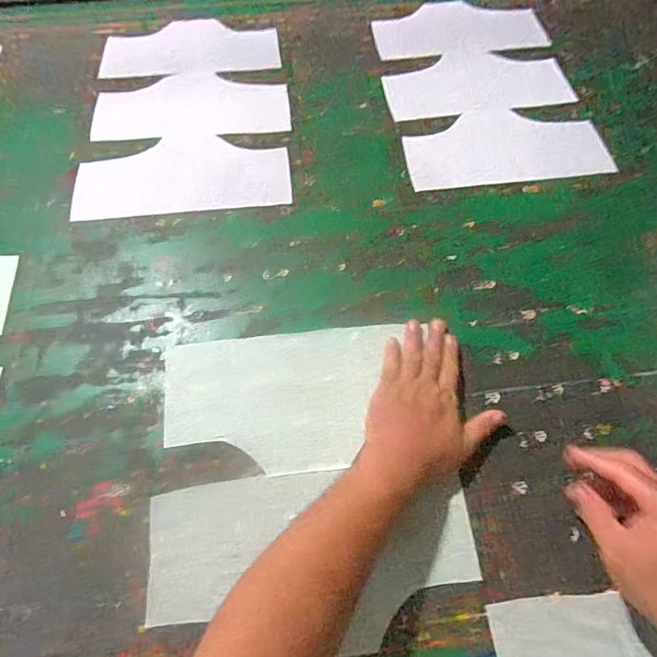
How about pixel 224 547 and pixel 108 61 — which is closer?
pixel 224 547

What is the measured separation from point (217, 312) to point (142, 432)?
0.168m

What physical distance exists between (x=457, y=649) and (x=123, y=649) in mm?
312

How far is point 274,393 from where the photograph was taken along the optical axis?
528 millimetres

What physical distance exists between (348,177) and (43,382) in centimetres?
49.5

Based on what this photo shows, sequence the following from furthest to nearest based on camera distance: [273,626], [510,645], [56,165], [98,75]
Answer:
[98,75]
[56,165]
[510,645]
[273,626]

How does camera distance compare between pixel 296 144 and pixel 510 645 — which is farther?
pixel 296 144

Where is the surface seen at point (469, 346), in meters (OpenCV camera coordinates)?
(0.173, 0.022, 0.561)

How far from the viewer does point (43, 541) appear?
0.465 m

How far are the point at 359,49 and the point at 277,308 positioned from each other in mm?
549

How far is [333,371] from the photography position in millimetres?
542

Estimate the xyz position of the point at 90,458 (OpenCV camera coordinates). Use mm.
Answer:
(-261, 143, 502)

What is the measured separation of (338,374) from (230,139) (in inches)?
17.11

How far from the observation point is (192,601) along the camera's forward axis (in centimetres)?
43.8

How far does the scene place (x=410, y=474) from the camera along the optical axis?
0.441 meters

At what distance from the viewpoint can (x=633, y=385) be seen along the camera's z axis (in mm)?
545

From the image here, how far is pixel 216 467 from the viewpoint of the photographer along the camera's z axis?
19.52 inches

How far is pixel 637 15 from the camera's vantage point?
0.890m

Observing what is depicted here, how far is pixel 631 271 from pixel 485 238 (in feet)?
0.626

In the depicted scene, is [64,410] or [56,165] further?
[56,165]

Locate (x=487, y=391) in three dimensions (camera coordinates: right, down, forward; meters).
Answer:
(0.189, 0.074, 0.544)

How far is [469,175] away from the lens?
0.708 m

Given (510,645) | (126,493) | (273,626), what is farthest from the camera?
(126,493)
